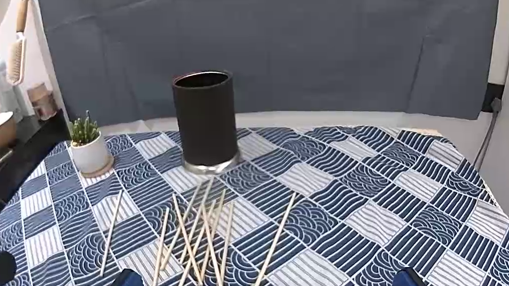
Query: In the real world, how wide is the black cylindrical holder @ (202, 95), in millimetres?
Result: about 99 millimetres
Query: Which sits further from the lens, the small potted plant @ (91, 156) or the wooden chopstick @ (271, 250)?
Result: the small potted plant
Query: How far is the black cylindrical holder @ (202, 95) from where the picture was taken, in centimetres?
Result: about 47.4 centimetres
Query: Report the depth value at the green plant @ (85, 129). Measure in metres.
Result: about 0.526 metres
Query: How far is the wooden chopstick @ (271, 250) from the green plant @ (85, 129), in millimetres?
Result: about 430 millimetres
